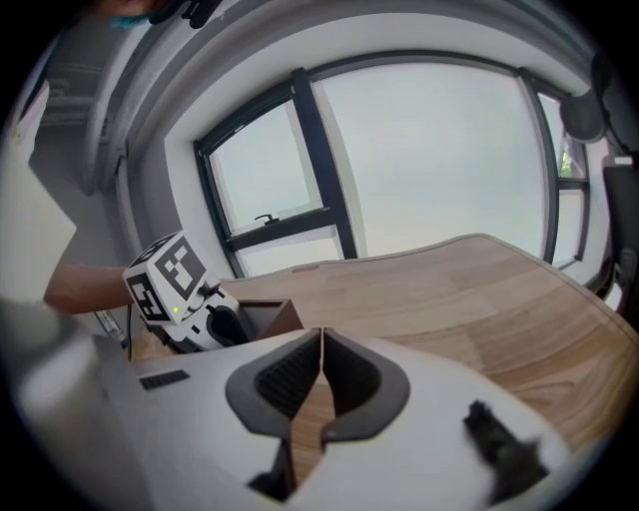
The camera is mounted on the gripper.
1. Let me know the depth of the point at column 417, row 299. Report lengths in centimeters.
Maybe 24.7 centimeters.
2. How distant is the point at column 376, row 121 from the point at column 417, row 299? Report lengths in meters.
Roughly 0.919 meters.
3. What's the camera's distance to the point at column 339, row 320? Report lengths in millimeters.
About 262 millimeters.
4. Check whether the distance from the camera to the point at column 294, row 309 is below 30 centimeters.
Yep
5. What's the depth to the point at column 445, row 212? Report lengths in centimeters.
Its depth is about 72.2 centimeters.
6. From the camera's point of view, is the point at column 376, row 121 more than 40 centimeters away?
Yep
